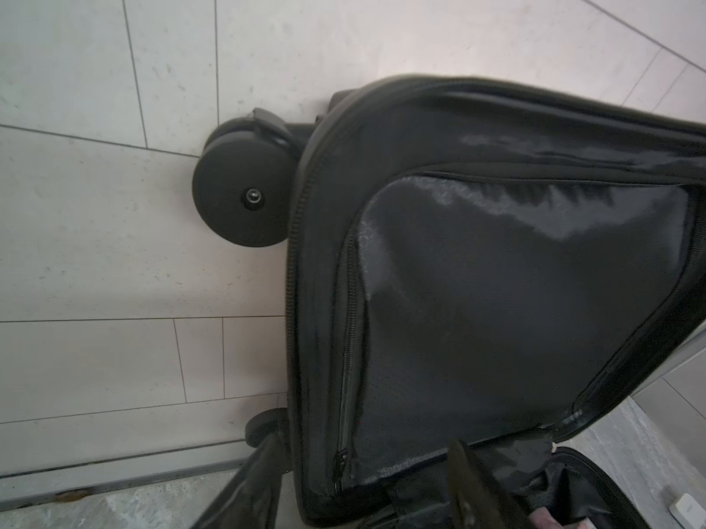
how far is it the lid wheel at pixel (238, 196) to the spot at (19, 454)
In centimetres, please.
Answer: 36.4
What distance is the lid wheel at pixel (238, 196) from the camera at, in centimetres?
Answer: 16.1
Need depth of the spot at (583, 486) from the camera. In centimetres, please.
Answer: 33.8
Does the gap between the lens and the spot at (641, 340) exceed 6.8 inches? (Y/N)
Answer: Y
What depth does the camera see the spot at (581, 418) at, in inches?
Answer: 13.6
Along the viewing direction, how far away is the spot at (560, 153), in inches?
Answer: 5.8
